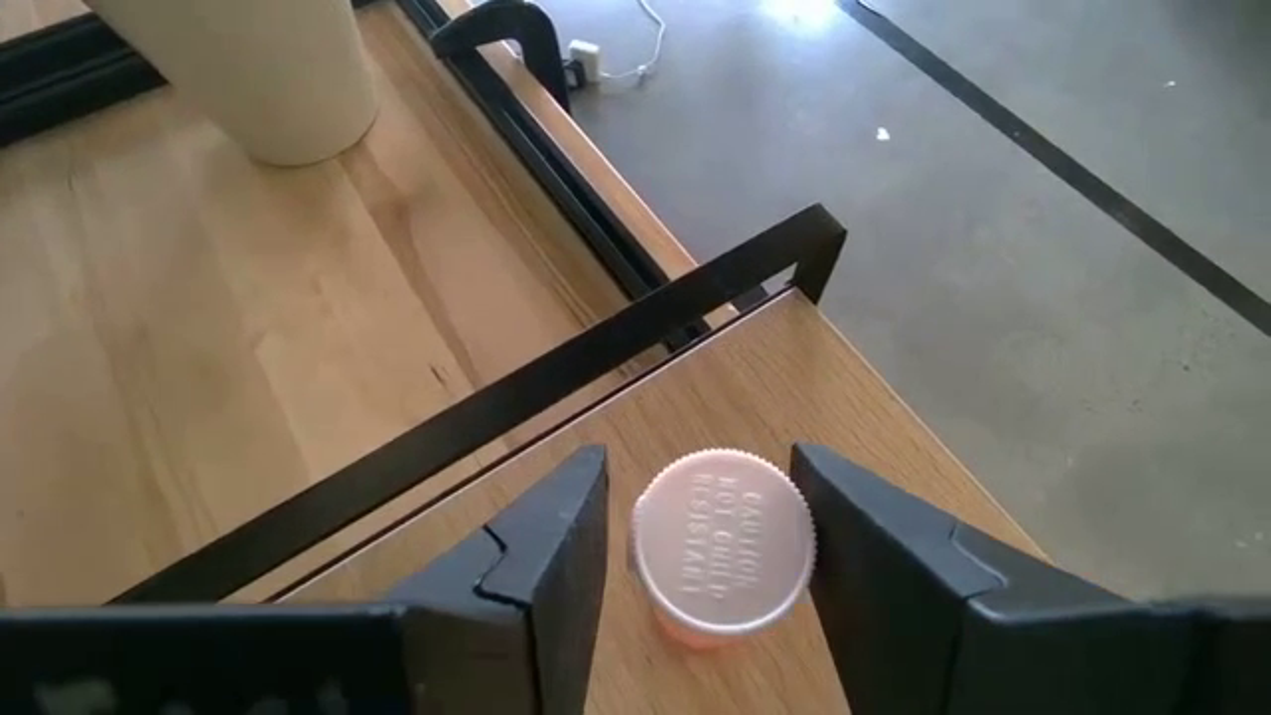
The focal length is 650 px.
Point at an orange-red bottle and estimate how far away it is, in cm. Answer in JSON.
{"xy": [723, 541], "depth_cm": 8.8}
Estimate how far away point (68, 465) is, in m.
0.323
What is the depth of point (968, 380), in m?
1.268
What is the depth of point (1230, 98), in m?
1.622
